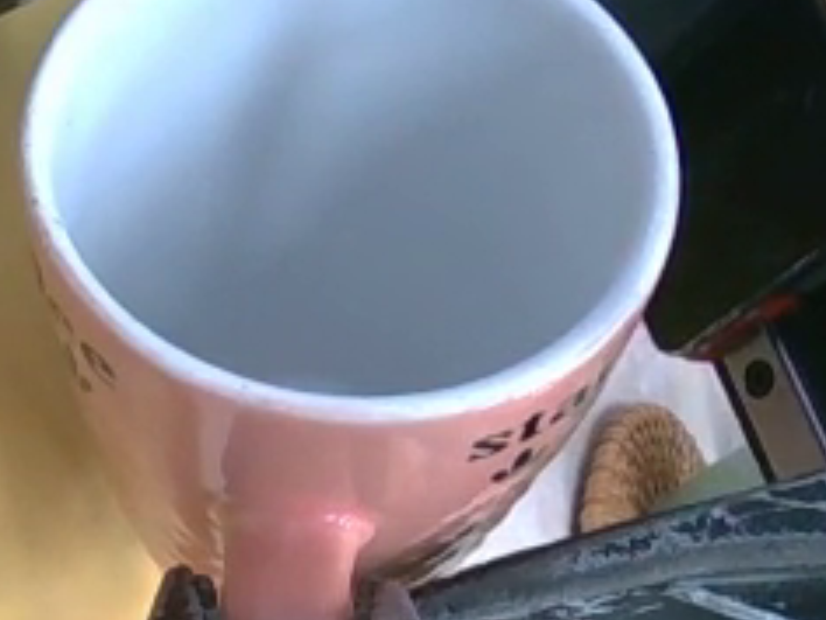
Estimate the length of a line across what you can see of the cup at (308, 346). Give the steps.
Physical span ≈ 5.9 cm
Edge pixels: (24, 177), (529, 479)
Span in pixels = √((529 - 24)² + (479 - 177)²) = 588 px
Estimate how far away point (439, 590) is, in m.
0.154
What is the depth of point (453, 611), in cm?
15.3
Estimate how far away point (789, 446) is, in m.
0.209
